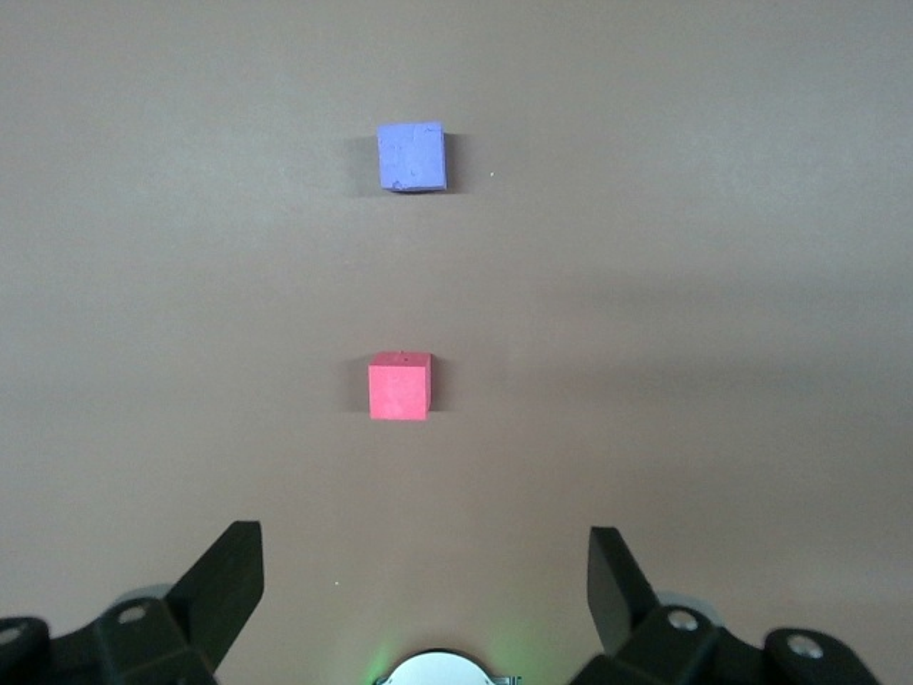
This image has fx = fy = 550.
(1) I need the width of the red-pink cube at <401, 388>. Report lengths in centimeters. Answer in a sentence.
Solution: For the red-pink cube at <401, 388>, the width is 6.7 centimeters.
(2) Width of the purple-blue cube at <414, 157> greater than 9 centimeters? True or false?
Solution: false
(3) Estimate the distance from the camera to the purple-blue cube at <414, 157>. Report lengths in centimeters. Answer in a sentence.
Solution: The purple-blue cube at <414, 157> appears at a camera distance of 52.7 centimeters.
(4) Could you tell me how far apart the purple-blue cube at <414, 157> and the red-pink cube at <401, 388> really are? Report lengths in centimeters. Answer in a sentence.
Solution: The Euclidean distance from the purple-blue cube at <414, 157> to the red-pink cube at <401, 388> measures 23.2 centimeters.
